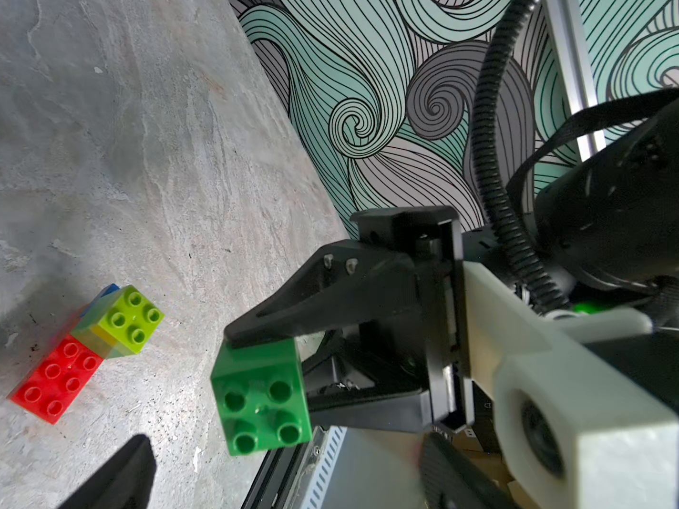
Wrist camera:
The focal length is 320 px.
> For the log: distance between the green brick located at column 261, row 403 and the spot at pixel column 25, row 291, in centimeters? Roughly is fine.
26 cm
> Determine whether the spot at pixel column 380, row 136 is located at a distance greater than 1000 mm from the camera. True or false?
False
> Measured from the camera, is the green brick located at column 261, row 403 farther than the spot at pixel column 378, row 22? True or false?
False
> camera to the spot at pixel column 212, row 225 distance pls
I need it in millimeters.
409 mm
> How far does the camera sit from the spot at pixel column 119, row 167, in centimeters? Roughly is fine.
32 cm
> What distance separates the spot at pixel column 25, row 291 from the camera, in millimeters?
228 mm
